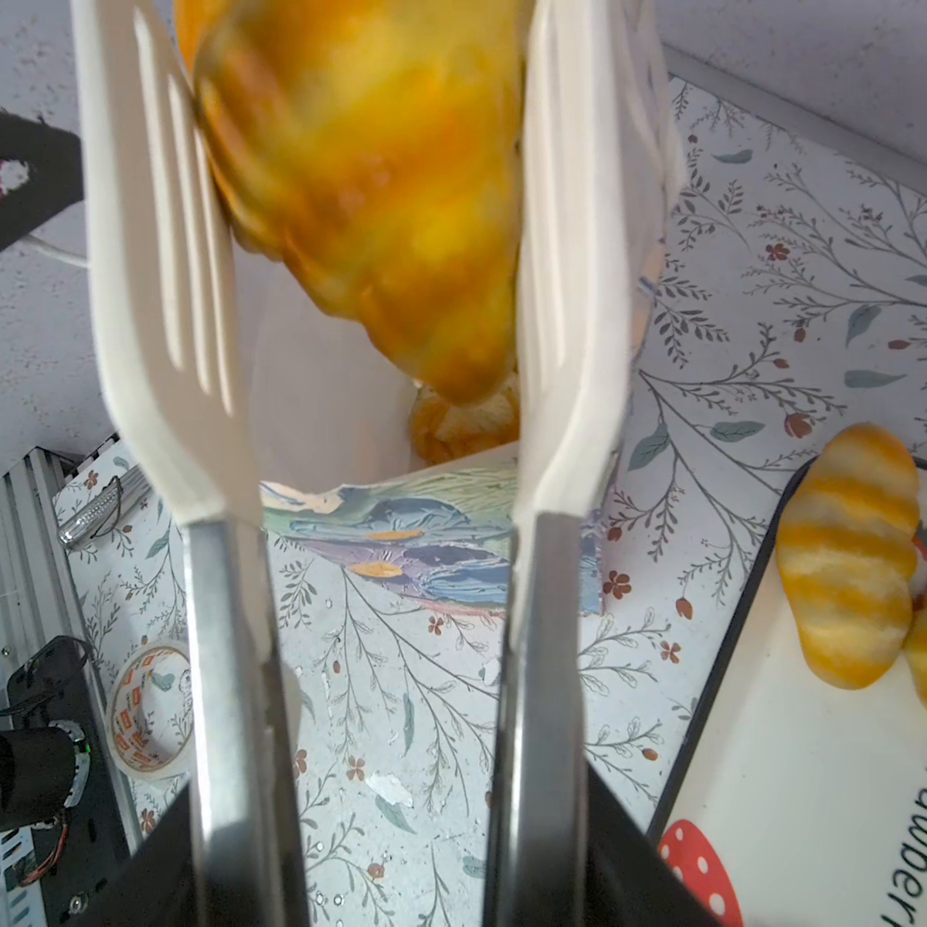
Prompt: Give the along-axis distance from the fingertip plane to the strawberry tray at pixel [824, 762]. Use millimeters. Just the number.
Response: 110

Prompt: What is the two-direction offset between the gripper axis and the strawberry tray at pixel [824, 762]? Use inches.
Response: right: 9.0, then down: 6.8

